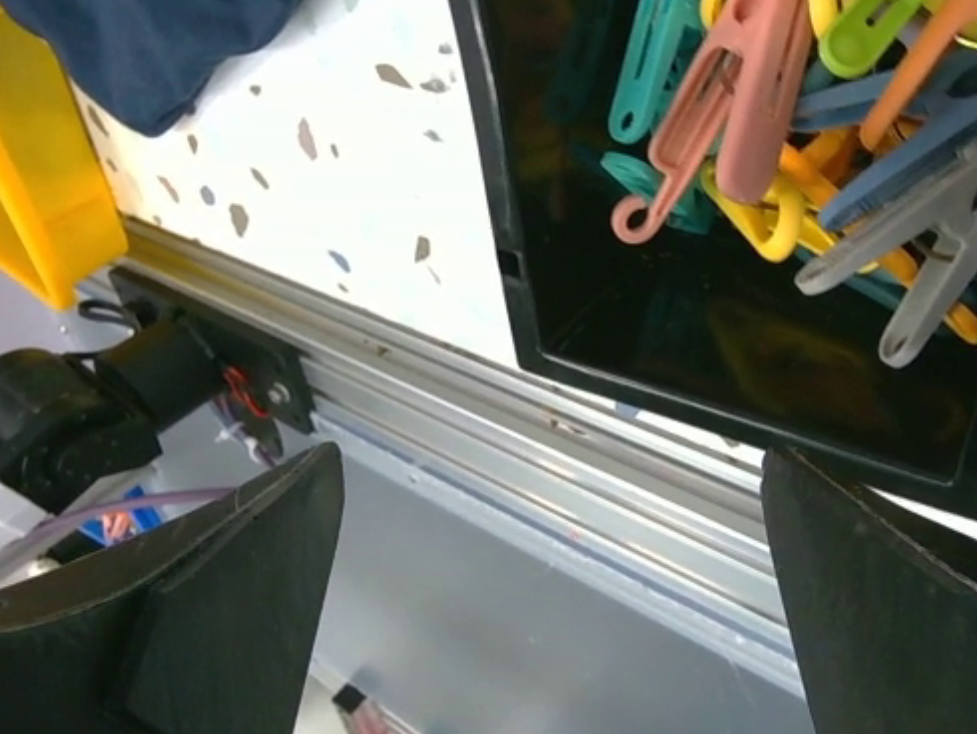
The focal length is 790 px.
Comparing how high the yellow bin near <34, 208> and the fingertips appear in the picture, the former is higher.
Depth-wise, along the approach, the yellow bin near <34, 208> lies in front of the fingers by 280mm.
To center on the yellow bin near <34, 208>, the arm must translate left.
